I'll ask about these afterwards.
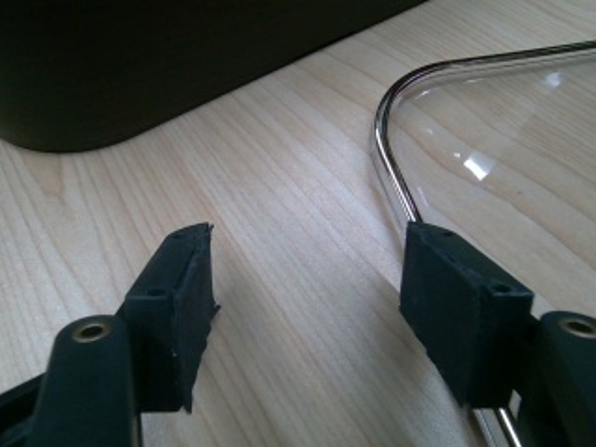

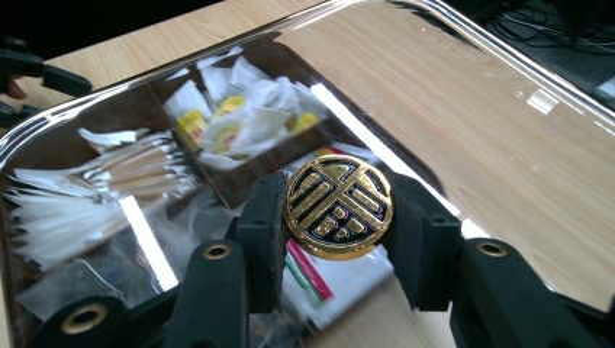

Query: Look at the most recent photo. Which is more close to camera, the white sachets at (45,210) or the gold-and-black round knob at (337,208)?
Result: the gold-and-black round knob
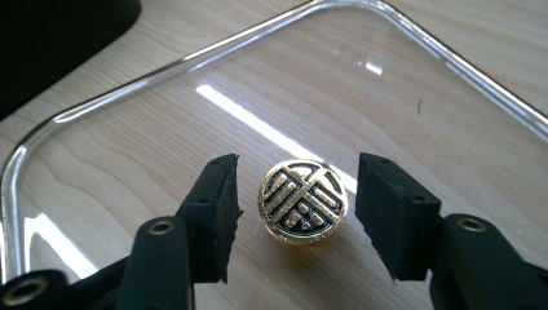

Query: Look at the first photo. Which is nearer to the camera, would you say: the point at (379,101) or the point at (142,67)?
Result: the point at (142,67)
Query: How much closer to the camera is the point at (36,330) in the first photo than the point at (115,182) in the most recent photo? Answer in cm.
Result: 4.5 cm
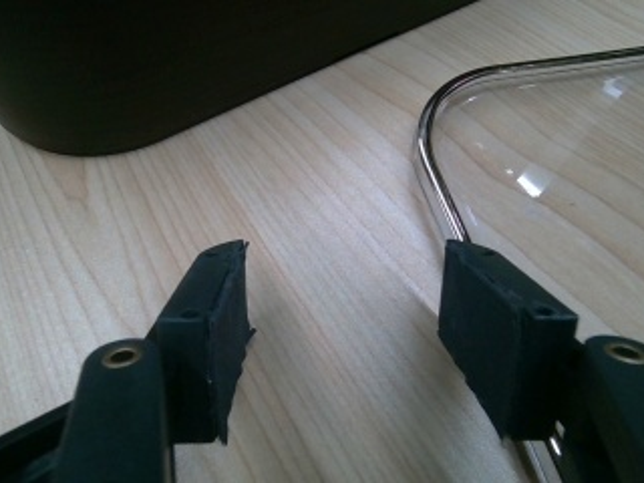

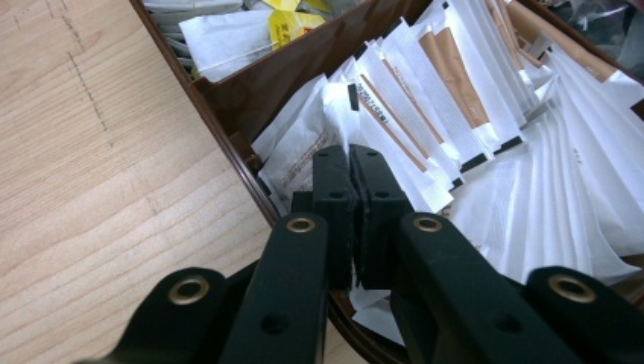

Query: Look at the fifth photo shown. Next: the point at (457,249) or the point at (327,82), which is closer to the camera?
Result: the point at (457,249)
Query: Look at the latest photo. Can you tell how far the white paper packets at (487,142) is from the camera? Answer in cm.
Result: 11.4 cm
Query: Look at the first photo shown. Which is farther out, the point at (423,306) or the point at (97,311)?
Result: the point at (97,311)
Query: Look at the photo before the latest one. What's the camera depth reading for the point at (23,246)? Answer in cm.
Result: 11.8 cm
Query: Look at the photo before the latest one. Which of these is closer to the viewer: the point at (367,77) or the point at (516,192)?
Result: the point at (516,192)
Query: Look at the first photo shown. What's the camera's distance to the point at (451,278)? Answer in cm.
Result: 7.1 cm
